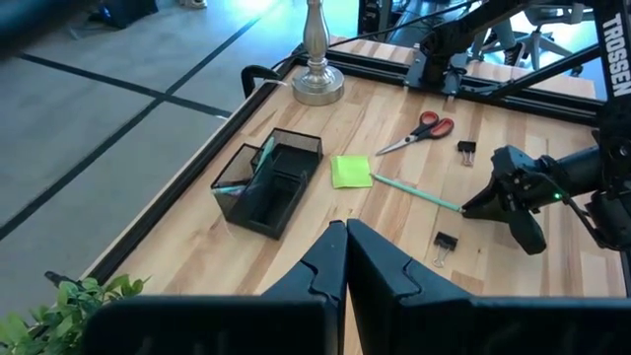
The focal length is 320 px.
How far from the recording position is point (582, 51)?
0.60m

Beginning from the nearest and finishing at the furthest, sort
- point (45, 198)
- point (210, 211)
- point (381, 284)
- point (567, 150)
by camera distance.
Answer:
point (381, 284), point (210, 211), point (567, 150), point (45, 198)

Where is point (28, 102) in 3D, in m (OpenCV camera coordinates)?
(-2.045, -0.553, 2.231)

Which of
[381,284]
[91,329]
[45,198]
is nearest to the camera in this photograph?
[91,329]

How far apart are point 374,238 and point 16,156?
256.0 cm

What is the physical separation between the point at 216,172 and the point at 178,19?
3.01 metres

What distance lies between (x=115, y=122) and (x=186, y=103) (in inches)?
18.10

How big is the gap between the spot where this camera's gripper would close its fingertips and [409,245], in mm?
442

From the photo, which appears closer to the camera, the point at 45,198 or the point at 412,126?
the point at 412,126

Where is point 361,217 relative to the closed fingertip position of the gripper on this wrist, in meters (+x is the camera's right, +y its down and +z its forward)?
(0.066, 0.045, 0.447)

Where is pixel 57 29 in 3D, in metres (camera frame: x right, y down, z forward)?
(-2.407, -1.401, 2.925)

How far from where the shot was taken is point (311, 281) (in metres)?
0.06

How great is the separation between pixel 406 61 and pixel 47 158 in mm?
2103

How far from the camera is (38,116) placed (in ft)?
6.96

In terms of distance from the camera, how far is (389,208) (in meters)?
0.57

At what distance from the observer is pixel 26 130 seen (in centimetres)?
202.9

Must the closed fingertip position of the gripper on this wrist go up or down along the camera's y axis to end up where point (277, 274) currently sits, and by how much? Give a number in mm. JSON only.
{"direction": "down", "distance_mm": 127}

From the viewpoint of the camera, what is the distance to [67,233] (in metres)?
1.54

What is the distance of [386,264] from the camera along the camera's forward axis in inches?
2.81

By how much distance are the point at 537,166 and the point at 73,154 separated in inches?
89.57

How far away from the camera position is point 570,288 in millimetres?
464

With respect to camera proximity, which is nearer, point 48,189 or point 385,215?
point 385,215

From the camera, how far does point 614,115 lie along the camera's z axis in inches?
15.11

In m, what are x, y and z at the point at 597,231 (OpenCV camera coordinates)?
(0.374, 0.068, 0.421)

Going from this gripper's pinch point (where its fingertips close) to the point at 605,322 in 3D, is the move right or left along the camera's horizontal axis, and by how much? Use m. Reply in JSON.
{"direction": "right", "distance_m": 0.022}

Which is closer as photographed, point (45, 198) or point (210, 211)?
point (210, 211)

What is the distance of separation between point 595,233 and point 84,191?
206.4cm
